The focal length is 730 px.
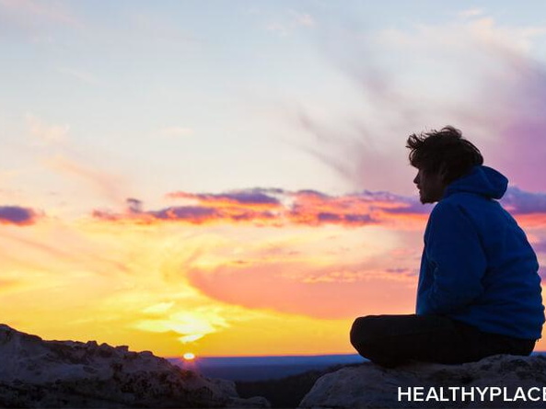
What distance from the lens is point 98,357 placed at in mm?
6846

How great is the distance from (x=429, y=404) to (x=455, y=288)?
0.97m

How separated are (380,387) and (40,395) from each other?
9.34ft

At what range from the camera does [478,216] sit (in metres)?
6.31

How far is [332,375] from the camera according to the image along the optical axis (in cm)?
659

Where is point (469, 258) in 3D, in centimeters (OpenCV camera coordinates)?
(163, 45, 610)

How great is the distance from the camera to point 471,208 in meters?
6.36

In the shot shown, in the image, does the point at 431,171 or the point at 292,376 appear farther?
the point at 292,376

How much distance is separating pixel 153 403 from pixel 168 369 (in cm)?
54

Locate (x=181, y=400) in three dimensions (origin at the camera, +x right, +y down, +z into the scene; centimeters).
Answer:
(-82, 176, 650)

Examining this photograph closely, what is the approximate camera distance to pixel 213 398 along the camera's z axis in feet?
21.7

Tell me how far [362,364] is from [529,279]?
167cm

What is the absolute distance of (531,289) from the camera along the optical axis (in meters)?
6.39

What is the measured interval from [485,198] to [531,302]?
1.01m

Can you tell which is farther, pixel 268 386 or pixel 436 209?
pixel 268 386

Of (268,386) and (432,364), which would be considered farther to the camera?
(268,386)

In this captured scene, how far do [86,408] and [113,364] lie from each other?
0.66 metres

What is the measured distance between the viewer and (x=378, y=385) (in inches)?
240

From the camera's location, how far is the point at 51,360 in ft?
21.6

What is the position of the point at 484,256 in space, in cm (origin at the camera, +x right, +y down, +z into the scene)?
(180, 45, 622)

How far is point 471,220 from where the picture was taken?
6.27 metres
